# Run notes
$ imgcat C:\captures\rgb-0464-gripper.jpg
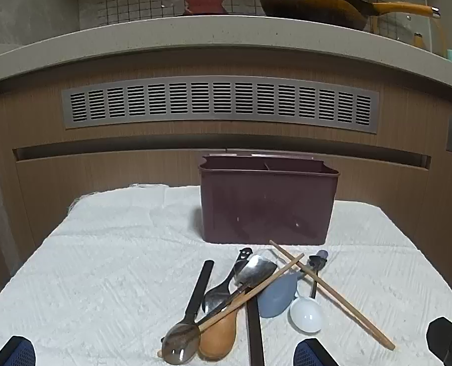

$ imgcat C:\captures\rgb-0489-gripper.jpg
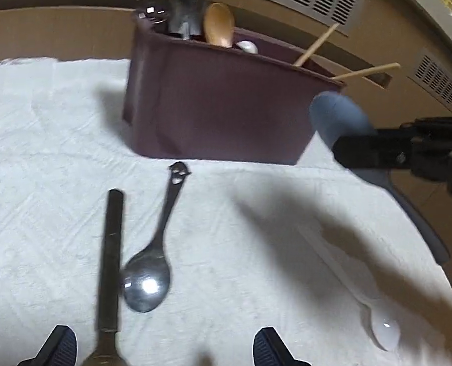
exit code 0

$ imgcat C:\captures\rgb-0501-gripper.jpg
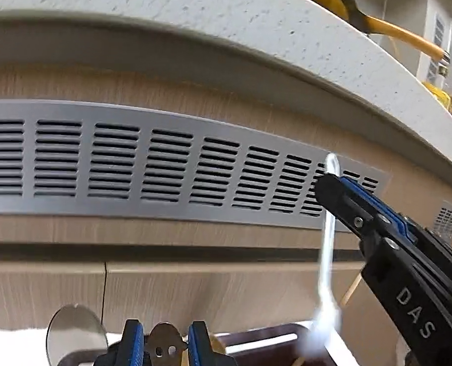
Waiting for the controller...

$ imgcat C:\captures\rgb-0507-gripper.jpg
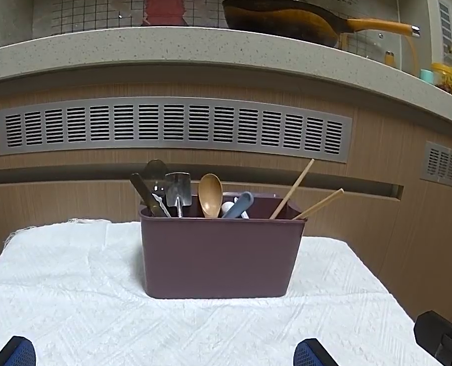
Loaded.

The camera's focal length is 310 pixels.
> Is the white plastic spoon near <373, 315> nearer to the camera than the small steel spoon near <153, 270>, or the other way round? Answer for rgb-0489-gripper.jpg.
The small steel spoon.
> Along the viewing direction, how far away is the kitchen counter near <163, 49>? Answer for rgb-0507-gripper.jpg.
39.2 centimetres.
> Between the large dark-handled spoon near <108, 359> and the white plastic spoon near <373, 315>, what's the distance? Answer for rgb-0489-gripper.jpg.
20.0 centimetres.
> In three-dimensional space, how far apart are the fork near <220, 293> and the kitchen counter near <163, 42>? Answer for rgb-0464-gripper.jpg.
39.1 centimetres.
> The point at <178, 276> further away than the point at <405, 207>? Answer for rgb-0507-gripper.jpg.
Nope.
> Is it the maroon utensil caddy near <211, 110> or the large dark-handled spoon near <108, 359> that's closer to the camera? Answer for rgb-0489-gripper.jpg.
The large dark-handled spoon.
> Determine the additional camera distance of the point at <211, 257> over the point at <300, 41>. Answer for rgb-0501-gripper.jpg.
8.8 centimetres.
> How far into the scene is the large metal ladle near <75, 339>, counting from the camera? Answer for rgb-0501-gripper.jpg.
11.5 centimetres.
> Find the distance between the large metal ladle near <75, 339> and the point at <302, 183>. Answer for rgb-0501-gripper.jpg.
21.6 centimetres.
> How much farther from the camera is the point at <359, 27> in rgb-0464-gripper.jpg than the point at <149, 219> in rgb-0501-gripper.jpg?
46.4 centimetres.
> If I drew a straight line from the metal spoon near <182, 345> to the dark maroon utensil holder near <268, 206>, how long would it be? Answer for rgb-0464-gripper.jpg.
21.2 centimetres.
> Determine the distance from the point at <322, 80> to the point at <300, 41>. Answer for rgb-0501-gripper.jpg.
3.5 centimetres.
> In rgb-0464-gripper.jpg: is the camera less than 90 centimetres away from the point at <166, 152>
Yep.
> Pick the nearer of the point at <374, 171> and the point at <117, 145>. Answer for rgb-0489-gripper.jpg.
The point at <374, 171>.
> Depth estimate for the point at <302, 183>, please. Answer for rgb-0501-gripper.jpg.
26.6 centimetres.
